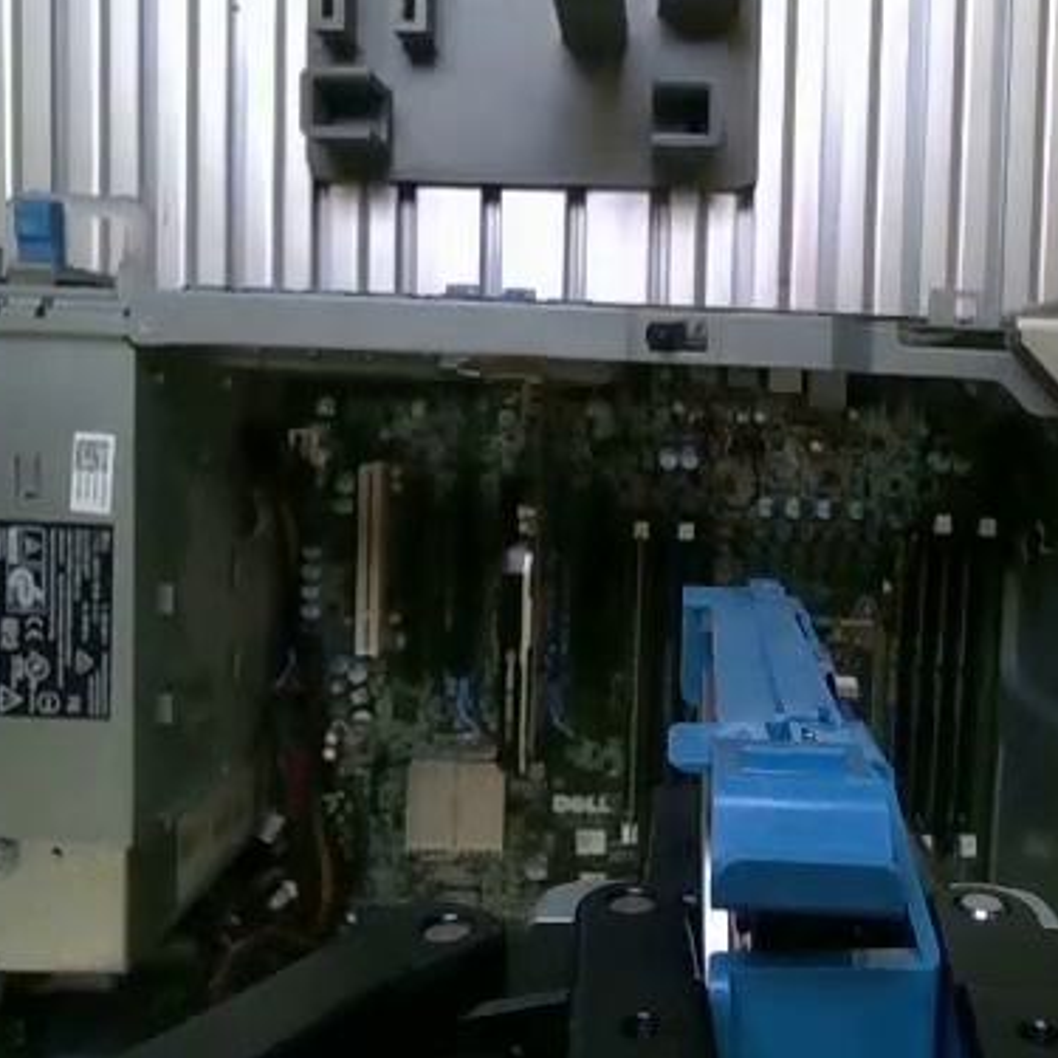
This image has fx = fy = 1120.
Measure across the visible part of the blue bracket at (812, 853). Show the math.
Actual span ≈ 2.2 cm
Edges: (708, 870), (909, 838)
Span in pixels = √((909 − 708)² + (870 − 838)²) = 204 px
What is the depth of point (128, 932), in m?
0.373
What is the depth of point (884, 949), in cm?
11.4
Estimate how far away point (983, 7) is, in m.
0.525
